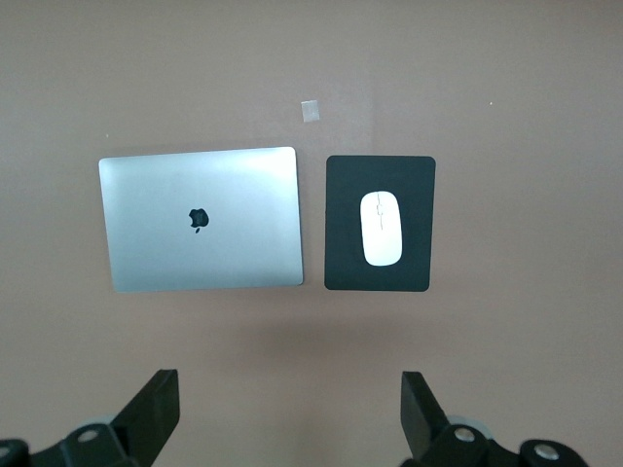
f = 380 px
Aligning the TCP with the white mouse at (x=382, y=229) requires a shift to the right.
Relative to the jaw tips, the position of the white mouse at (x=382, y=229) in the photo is higher.
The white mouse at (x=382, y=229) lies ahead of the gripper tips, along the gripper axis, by 16.3in.
